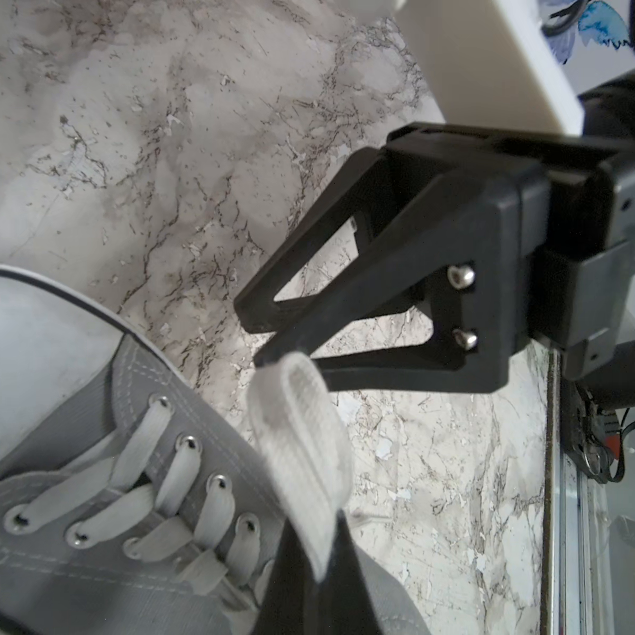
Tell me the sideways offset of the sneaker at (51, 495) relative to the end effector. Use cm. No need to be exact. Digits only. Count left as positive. 7
